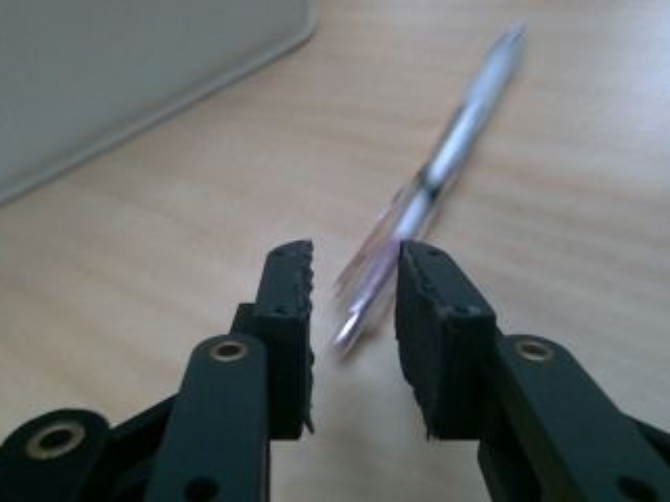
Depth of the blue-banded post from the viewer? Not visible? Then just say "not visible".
not visible
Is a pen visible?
yes
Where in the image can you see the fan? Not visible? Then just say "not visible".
not visible
